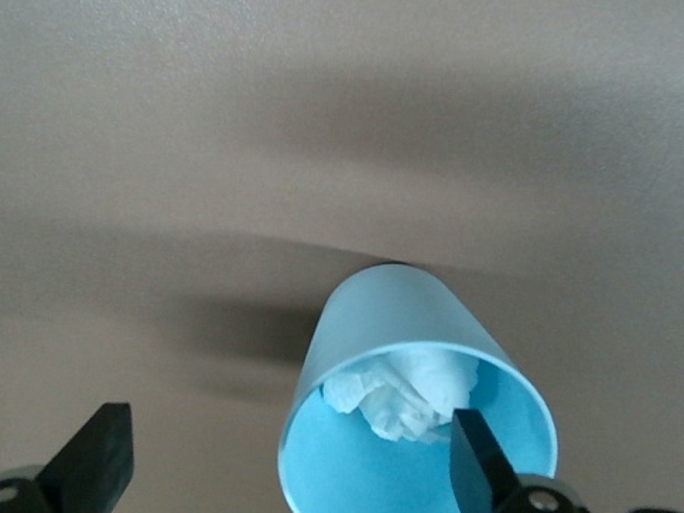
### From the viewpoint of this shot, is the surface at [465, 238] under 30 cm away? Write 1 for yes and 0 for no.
1

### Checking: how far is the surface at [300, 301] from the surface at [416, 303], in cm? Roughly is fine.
6 cm

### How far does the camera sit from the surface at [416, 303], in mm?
178 mm

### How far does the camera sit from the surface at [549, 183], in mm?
212 mm

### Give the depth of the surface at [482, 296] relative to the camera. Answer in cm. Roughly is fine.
23 cm

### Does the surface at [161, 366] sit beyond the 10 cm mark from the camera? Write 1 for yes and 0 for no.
1

